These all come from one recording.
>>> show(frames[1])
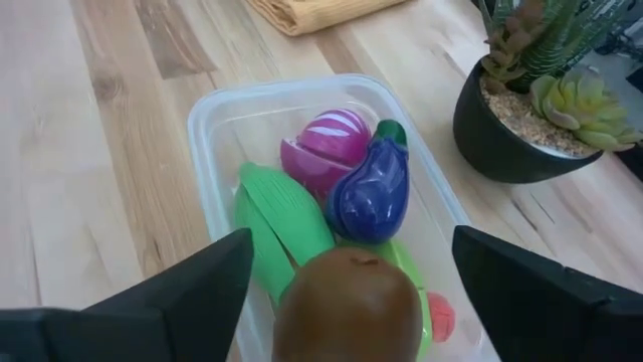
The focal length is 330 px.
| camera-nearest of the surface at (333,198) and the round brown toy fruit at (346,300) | round brown toy fruit at (346,300) |
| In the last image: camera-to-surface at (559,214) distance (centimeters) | 26 |
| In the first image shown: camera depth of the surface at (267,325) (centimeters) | 17 |
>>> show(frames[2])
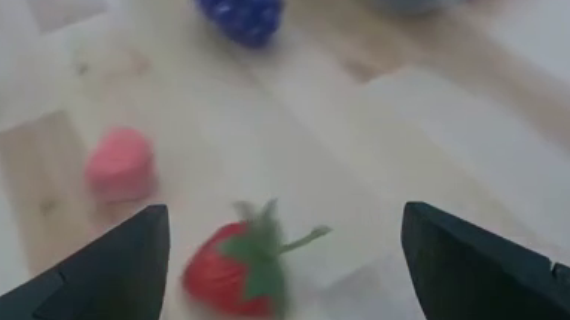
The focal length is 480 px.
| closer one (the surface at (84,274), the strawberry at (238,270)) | surface at (84,274) |
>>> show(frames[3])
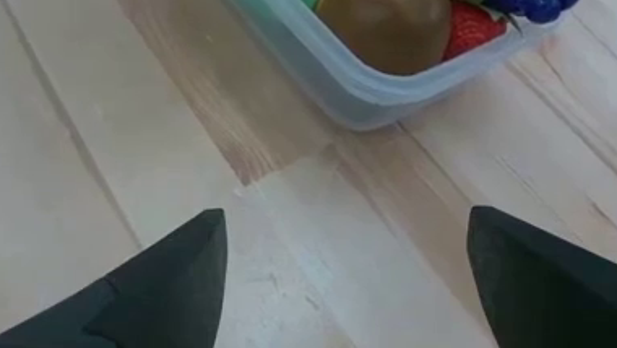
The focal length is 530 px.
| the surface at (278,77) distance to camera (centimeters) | 24 |
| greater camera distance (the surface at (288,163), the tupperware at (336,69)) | surface at (288,163) |
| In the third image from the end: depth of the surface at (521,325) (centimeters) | 7 |
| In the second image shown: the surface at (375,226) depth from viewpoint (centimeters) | 20 |
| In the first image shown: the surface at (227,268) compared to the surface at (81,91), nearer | surface at (227,268) |
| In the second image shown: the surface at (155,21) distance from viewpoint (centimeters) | 29 |
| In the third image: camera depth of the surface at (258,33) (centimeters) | 25 |
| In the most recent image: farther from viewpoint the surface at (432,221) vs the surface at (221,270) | surface at (432,221) |
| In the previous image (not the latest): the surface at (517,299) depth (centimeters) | 7 |
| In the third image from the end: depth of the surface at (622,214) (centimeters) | 27 |
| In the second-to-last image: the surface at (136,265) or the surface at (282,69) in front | surface at (136,265) |
